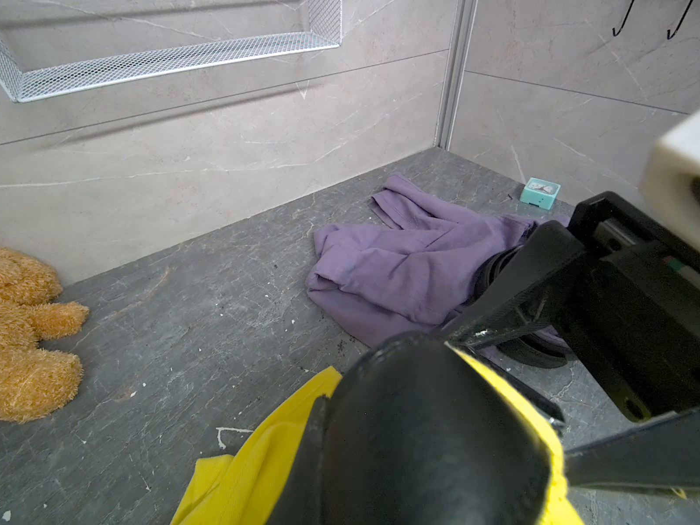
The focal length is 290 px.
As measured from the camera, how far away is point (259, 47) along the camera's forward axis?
0.435 metres

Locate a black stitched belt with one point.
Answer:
[431,432]

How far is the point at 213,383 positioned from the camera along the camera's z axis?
37.5cm

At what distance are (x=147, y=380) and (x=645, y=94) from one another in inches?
36.16

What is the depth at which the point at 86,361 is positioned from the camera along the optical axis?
0.398 meters

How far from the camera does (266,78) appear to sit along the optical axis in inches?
21.16

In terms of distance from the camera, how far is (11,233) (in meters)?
0.432

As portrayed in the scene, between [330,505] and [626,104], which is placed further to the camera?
[626,104]

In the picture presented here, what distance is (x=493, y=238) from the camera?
468mm

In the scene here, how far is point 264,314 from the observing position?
44.9 cm

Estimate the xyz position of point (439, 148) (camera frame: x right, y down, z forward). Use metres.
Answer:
(0.259, -0.311, 0.856)

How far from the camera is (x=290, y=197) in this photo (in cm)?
69.5

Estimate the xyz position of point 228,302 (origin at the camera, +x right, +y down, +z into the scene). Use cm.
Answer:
(-19.6, 5.9, 46.8)

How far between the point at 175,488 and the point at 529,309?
362 mm

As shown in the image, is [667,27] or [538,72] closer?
[667,27]

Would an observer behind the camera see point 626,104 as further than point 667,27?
Yes

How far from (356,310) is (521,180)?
602mm

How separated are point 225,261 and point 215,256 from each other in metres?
0.028
